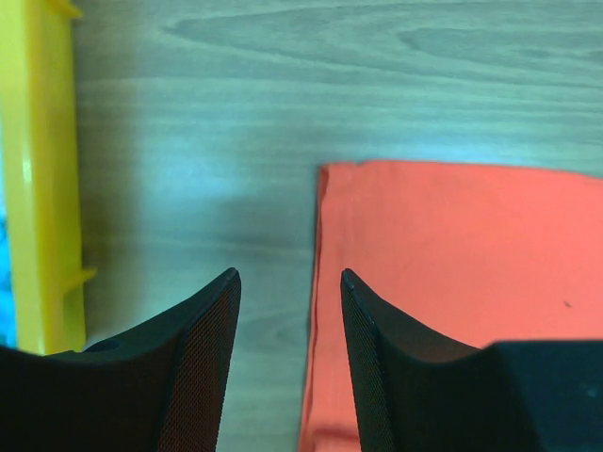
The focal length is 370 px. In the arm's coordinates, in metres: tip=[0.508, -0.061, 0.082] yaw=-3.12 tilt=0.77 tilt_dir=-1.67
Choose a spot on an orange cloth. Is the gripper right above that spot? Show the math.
Orange cloth: at (486, 251)
Going straight down, the gripper lands at: (280, 251)
Gap right in the image: about 0.125 m
Gap up in the image: about -0.004 m
Image right, in the arm's axes = (cos(yaw), sin(yaw)) = (cos(-3.12), sin(-3.12)) = (-1.000, -0.022)
Image up, in the arm's axes = (-sin(yaw), cos(yaw)) = (0.022, -1.000)
Move = gap right * image right + gap up * image up = 0.125 * (-1.000, -0.022) + (-0.004) * (0.022, -1.000) = (-0.125, 0.001) m
Goal = tip + move = (0.508, -0.061) + (-0.125, 0.001) = (0.383, -0.060) m
Length of the move = sqrt((-0.125)^2 + 0.001^2) = 0.125 m
Lined up (within 0.02 m)? 0.125 >= 0.02, so no
